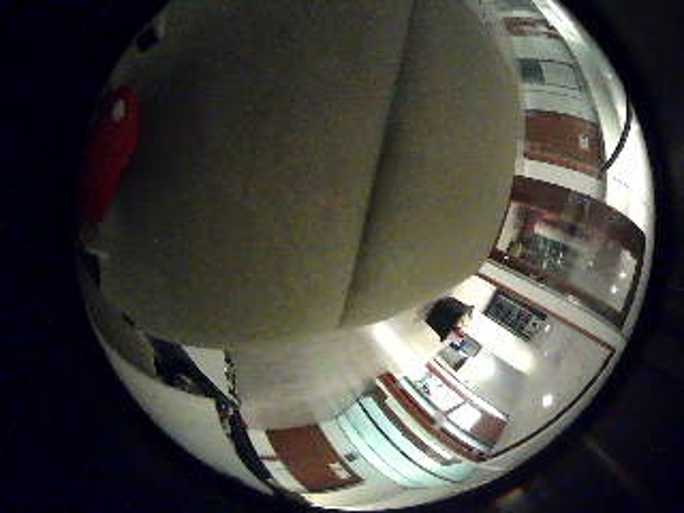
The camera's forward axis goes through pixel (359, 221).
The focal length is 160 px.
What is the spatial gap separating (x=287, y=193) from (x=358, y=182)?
2.10 inches

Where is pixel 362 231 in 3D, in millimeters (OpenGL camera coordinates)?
(1, -13, -142)

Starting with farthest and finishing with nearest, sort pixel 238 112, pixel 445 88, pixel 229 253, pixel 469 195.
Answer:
pixel 469 195 → pixel 445 88 → pixel 229 253 → pixel 238 112

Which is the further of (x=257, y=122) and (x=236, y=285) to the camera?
(x=236, y=285)

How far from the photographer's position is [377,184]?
13.4 centimetres

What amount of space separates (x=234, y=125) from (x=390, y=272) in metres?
0.20

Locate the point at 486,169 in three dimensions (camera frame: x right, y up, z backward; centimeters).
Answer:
(23.8, 9.0, -24.5)

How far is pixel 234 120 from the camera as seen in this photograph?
6.6 centimetres

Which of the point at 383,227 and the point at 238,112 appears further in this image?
the point at 383,227

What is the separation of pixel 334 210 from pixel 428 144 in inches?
4.62

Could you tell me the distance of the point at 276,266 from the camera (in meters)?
0.11

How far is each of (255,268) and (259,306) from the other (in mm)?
41

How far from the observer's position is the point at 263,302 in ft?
0.36

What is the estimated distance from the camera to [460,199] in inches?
8.49

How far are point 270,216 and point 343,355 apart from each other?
1.37m

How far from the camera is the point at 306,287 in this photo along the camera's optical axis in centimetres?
12.8

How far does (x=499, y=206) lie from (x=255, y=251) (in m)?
0.55

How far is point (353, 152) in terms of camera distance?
113 mm

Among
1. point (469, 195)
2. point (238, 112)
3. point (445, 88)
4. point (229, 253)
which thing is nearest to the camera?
point (238, 112)

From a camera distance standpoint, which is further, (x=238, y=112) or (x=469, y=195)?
(x=469, y=195)

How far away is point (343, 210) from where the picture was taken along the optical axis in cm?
12.3

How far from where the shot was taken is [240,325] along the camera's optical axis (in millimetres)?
104

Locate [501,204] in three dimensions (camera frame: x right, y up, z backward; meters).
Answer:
(0.423, 0.040, -0.379)
